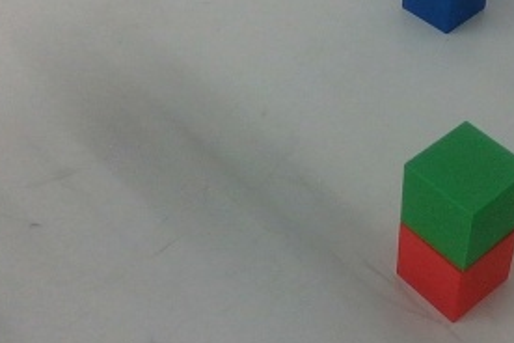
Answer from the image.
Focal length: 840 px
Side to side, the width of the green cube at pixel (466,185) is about 68 mm.
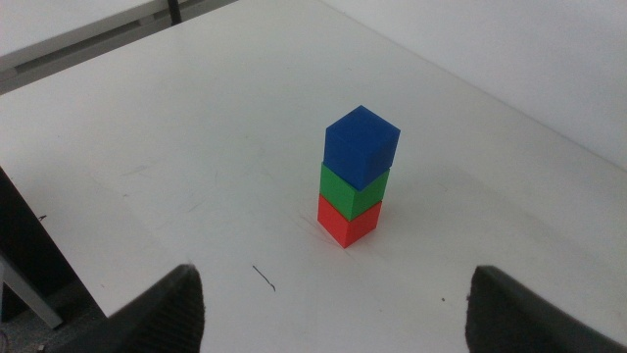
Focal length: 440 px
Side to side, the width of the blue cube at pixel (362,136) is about 71 mm.
